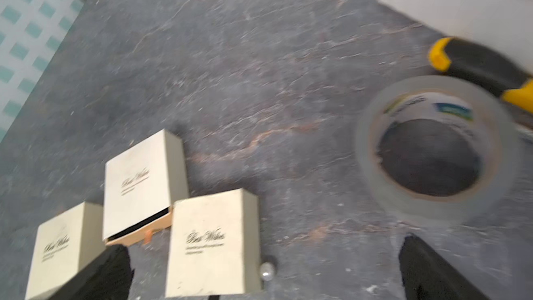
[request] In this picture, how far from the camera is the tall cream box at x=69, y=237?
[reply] 0.325 m from the camera.
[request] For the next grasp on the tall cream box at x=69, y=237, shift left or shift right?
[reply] Left, I think.
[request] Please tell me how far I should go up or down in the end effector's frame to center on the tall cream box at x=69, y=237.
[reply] Move 0.183 m down.
